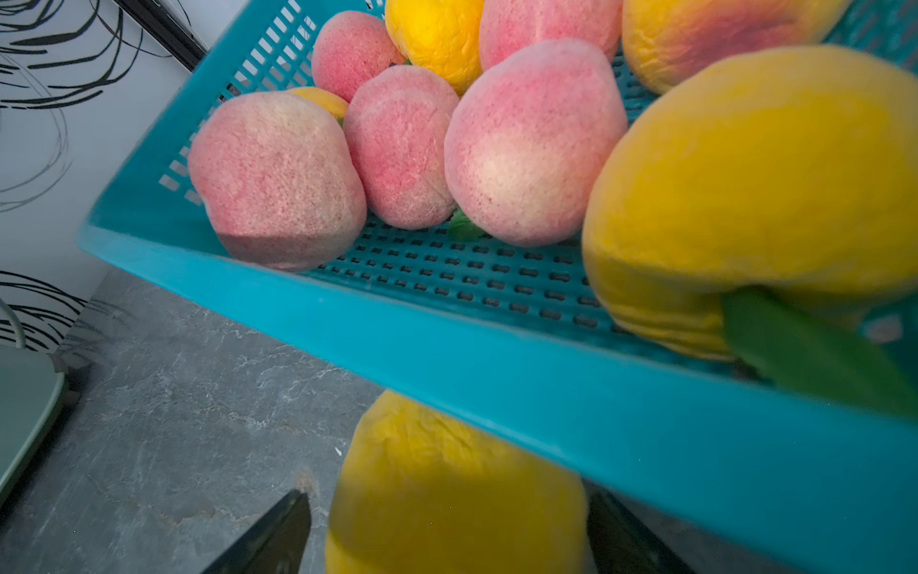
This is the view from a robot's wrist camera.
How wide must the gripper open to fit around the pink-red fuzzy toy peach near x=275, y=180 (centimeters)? Just about 6.4 cm.
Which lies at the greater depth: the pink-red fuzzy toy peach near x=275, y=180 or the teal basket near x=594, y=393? The pink-red fuzzy toy peach is farther.
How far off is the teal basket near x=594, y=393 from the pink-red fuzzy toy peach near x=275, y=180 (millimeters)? Around 138 mm.
